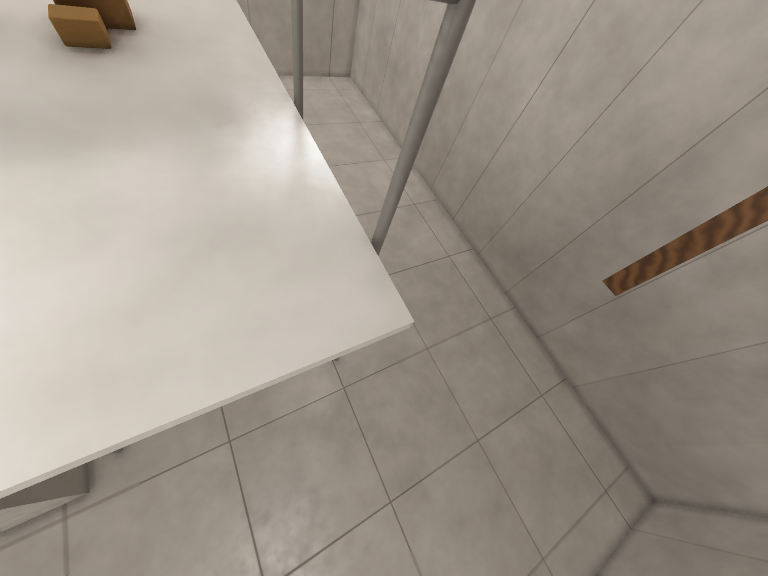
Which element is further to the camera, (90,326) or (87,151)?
(87,151)

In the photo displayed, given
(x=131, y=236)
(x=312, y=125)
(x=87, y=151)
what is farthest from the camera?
(x=312, y=125)

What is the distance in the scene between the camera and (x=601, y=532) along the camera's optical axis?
1.171 metres

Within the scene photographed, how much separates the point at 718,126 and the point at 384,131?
1887 millimetres

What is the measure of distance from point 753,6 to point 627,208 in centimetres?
54.4

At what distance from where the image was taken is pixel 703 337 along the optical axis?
3.218ft

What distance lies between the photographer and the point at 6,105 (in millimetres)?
491

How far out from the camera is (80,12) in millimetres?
589

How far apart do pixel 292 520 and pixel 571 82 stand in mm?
1923

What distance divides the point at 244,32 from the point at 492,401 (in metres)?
1.666

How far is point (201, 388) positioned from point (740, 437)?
64.68 inches

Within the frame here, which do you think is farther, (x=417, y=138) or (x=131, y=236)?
(x=131, y=236)

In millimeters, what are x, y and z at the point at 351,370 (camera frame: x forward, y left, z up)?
(1251, 145, -369)

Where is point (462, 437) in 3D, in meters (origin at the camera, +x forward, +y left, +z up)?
(1.224, -0.344, -0.655)

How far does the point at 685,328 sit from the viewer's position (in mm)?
1016

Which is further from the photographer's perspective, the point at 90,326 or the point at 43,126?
the point at 43,126

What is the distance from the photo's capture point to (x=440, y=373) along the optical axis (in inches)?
52.96

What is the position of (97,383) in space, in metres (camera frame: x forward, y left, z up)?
(0.331, 0.339, -0.113)

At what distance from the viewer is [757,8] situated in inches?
28.13

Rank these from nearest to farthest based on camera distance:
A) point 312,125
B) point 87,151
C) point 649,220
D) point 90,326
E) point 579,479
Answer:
1. point 90,326
2. point 87,151
3. point 649,220
4. point 579,479
5. point 312,125

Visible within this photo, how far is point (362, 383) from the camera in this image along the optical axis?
4.050 feet

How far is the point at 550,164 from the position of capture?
1.256 meters

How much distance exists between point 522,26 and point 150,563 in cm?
235.3
